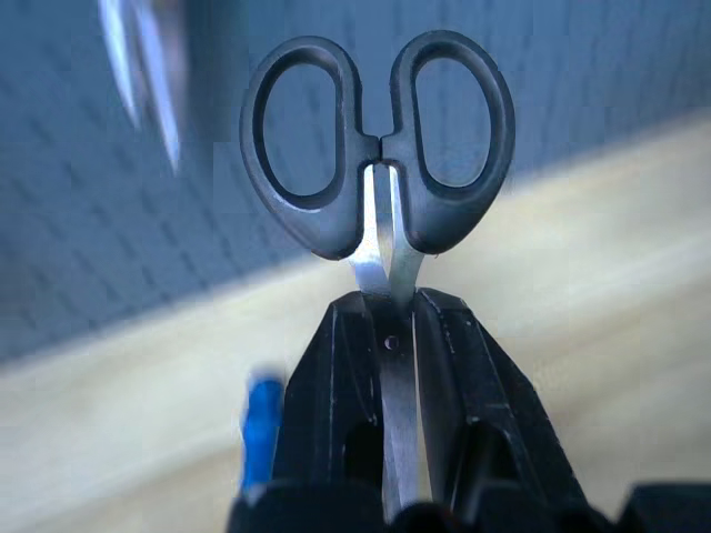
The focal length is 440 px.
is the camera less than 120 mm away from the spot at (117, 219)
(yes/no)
no
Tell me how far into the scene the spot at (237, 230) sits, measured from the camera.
Depth: 257 mm.
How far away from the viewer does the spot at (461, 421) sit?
Estimated at 65 mm.
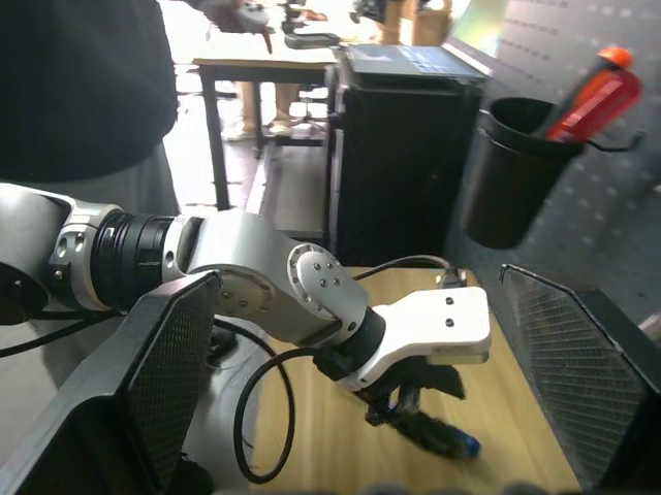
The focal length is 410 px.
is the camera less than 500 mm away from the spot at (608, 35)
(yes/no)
yes
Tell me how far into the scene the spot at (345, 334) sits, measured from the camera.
Depth: 273 mm.
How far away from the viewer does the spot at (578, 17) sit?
Estimated at 404 mm.
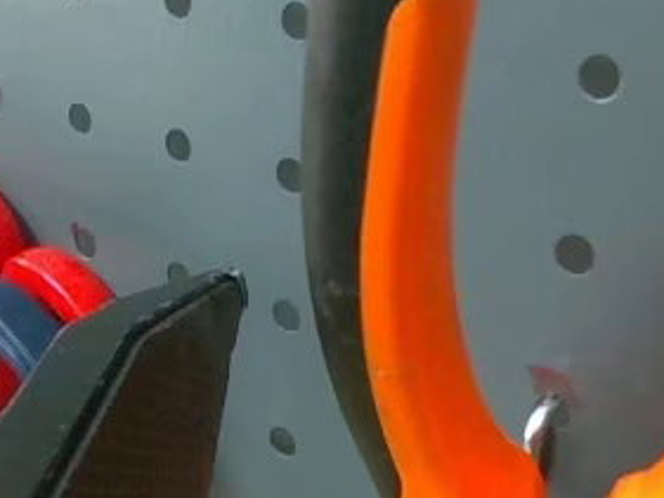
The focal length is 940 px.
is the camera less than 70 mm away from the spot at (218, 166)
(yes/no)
no
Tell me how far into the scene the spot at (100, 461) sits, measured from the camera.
Depth: 73 mm.
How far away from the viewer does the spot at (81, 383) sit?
Estimated at 77 mm.
